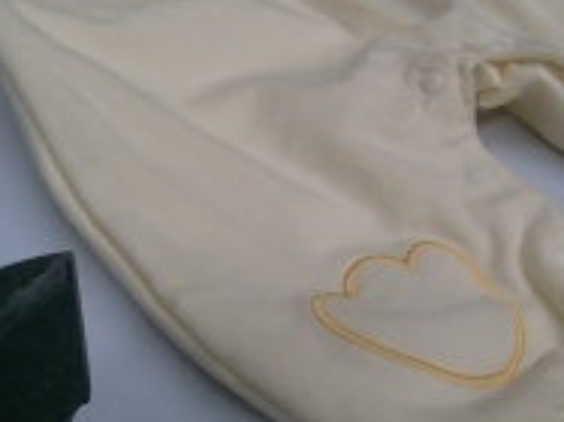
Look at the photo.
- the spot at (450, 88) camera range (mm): 245
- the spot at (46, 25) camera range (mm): 253
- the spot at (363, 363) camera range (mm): 173
